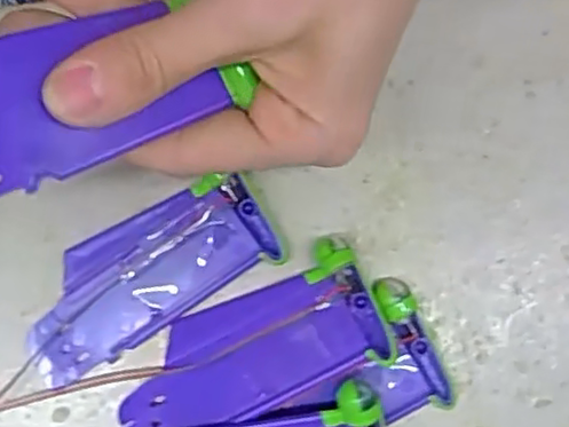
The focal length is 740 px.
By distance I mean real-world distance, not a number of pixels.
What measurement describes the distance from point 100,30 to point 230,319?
10.3 centimetres

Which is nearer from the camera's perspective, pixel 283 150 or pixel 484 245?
pixel 283 150

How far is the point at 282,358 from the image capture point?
0.241 m

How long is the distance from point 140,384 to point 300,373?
54mm

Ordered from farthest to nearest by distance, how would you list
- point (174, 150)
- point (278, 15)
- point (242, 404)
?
point (242, 404) → point (174, 150) → point (278, 15)

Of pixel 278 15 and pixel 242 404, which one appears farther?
pixel 242 404

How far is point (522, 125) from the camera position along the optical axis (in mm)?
256

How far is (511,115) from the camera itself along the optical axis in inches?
10.12

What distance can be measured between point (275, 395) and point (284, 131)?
88 millimetres

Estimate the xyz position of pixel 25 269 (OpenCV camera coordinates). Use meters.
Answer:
(-0.087, 0.019, 0.251)

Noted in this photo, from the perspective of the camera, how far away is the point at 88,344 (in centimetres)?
24.8

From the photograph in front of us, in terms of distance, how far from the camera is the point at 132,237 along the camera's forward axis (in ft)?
0.817

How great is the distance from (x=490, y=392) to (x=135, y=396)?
0.383 feet

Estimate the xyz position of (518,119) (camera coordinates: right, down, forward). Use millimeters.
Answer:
(81, -33, 257)

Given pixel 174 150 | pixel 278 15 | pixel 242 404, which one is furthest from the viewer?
pixel 242 404

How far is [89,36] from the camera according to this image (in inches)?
7.65

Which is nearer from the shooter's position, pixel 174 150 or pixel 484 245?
pixel 174 150

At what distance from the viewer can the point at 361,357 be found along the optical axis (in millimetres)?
236

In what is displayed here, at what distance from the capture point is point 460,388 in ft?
0.816

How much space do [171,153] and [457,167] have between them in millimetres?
106

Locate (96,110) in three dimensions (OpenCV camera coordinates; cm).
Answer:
(-4.7, -2.6, 18.5)

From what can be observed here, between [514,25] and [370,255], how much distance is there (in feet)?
0.313

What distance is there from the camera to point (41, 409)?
24.6cm
